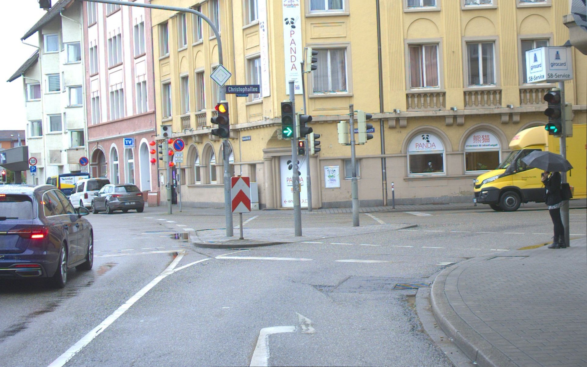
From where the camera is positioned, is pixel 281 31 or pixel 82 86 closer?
pixel 281 31

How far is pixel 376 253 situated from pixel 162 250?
4156 millimetres

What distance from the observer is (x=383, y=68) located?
42.8 metres

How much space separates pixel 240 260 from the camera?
17.9 meters

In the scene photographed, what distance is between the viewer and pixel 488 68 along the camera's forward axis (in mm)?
48174

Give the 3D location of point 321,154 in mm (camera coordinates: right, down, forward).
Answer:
(1241, -1023, 42903)

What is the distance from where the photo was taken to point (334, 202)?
42937 mm

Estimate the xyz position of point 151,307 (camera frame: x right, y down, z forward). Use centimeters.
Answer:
(-158, 142, 1177)

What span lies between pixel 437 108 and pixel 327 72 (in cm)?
475

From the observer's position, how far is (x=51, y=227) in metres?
13.5

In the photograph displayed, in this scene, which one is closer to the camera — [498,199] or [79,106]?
[498,199]

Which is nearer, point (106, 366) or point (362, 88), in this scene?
point (106, 366)

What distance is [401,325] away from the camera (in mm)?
10411

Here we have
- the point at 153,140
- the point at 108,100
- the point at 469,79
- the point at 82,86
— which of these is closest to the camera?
the point at 469,79

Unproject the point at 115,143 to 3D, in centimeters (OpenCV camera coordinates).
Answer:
(-1139, -234, 6767)

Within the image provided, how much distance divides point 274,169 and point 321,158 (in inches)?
95.3

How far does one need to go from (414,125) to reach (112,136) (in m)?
30.0

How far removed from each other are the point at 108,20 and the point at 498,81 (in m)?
32.3

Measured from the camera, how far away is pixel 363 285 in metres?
14.1

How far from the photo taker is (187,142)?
47166 mm

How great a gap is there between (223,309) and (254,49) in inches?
1379

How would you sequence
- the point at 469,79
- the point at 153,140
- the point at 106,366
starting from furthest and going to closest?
the point at 153,140 > the point at 469,79 > the point at 106,366

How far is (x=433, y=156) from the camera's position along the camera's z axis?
49.9 meters
